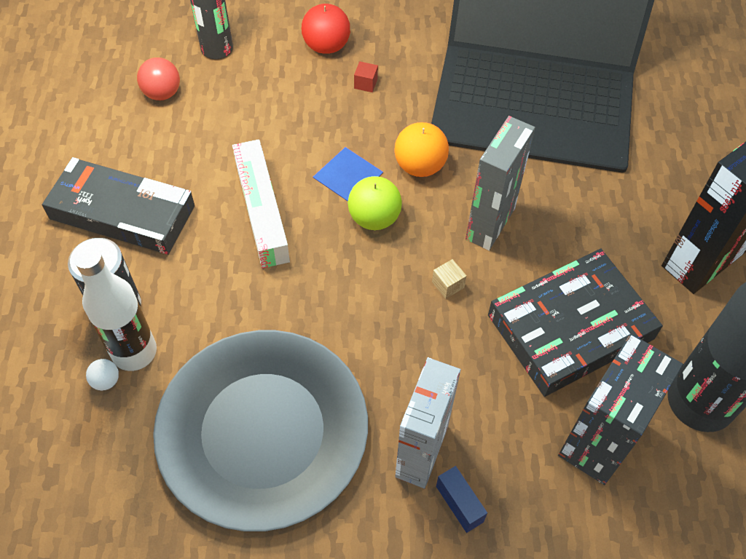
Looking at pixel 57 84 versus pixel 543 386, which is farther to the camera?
pixel 57 84

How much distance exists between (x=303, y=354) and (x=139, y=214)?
1.029 feet

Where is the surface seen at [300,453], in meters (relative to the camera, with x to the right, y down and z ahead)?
(-0.090, 0.215, 1.095)

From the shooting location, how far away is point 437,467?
3.579 ft

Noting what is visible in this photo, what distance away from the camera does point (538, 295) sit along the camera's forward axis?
117.3 centimetres

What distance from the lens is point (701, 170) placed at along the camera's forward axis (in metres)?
1.33

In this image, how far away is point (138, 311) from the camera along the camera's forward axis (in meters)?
1.08

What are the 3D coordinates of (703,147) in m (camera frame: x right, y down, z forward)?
(0.507, -0.203, 1.358)

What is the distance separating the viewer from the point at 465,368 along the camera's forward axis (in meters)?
1.16

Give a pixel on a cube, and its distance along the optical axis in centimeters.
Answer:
(366,76), 138.5 centimeters

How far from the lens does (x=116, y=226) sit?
4.025 ft

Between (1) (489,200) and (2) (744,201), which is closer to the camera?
(2) (744,201)

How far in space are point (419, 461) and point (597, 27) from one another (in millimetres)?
773

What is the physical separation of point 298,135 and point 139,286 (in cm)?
34.1

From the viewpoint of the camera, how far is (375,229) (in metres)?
1.25

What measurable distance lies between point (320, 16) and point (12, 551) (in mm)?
885

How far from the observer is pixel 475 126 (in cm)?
135.9

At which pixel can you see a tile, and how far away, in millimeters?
(345,172), 1323 millimeters

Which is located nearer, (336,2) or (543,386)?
(543,386)
